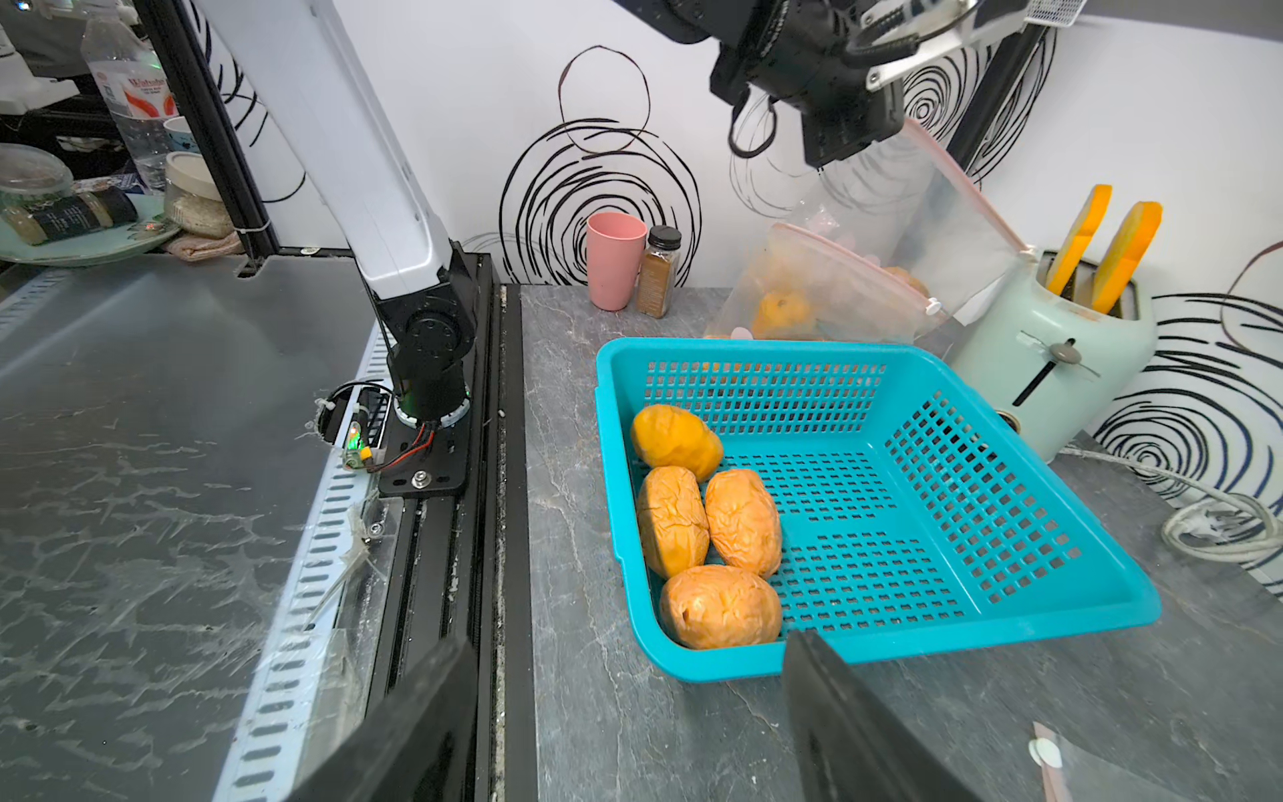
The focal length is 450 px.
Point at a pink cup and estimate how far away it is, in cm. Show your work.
Location: (617, 232)
Edge pixels: (586, 255), (639, 267)
Size in the image = √((639 - 586)² + (267 - 255)²) = 54 px
Actual size ≈ 6.9 cm
Distance = focal length · actual size / size in the image = 450 · 6.9 / 54 = 57.5 cm
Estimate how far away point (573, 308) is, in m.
0.622
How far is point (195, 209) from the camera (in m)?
0.570
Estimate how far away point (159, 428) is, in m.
0.397
